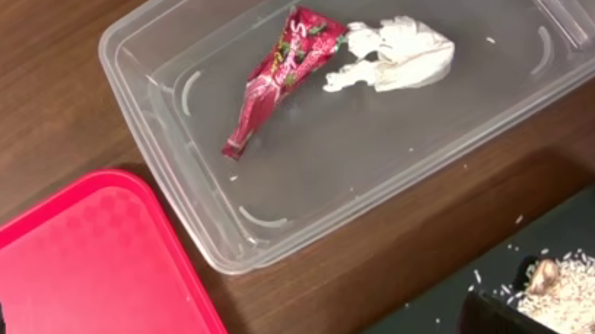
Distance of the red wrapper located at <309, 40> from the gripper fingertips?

Straight-line range from the fingertips to the red wrapper located at <309, 40>: 30.7 cm.

